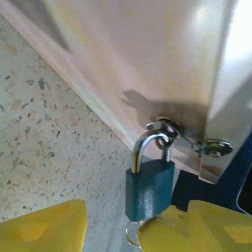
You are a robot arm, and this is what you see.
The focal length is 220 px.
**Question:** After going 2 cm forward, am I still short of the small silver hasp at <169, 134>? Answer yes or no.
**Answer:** No

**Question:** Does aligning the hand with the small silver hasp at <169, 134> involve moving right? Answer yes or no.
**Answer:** Yes

